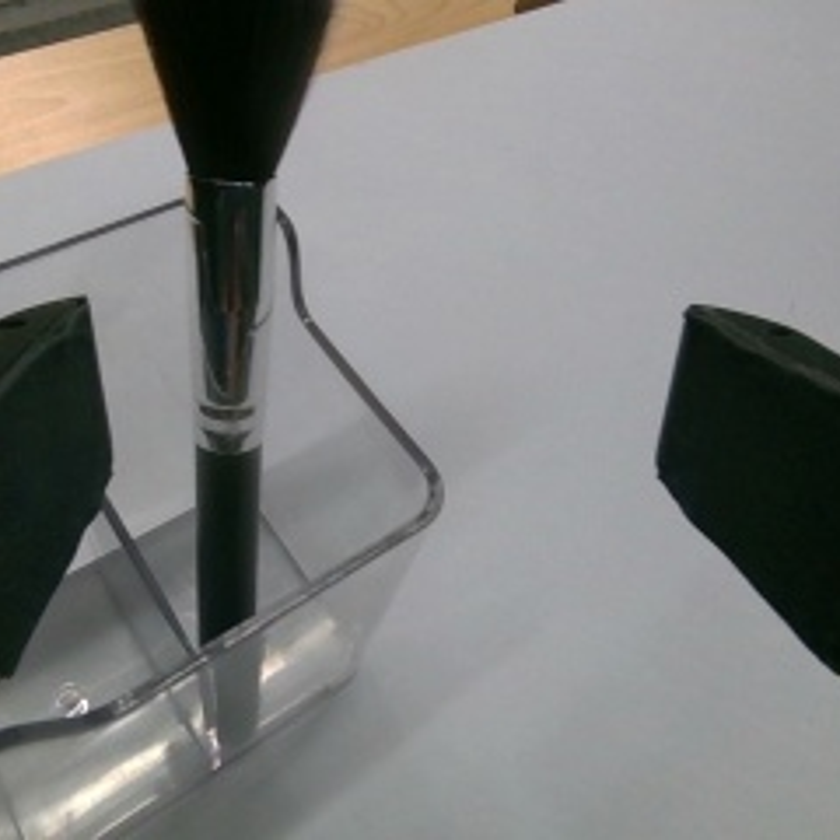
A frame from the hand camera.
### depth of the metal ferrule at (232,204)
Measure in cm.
10.9cm

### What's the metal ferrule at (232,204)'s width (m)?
0.012m

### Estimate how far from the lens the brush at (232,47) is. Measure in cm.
9.4cm

